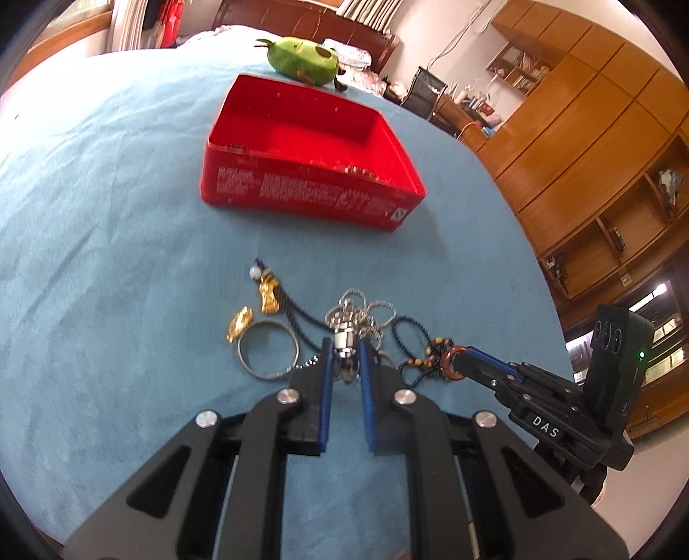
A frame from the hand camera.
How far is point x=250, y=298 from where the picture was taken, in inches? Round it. It's 8 in away.
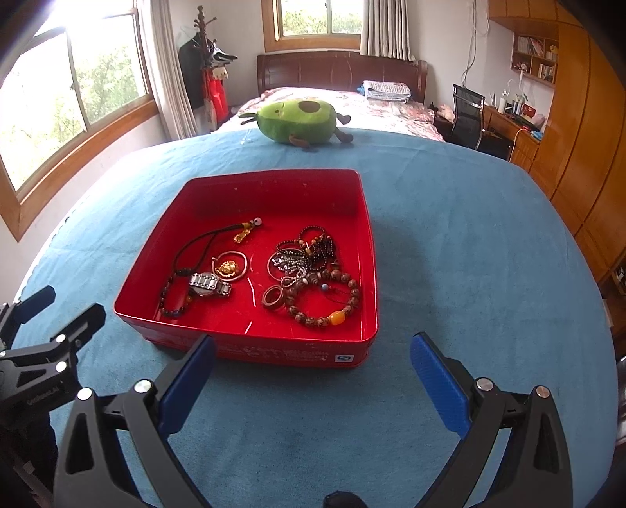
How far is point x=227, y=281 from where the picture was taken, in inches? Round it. It's 11 in away.
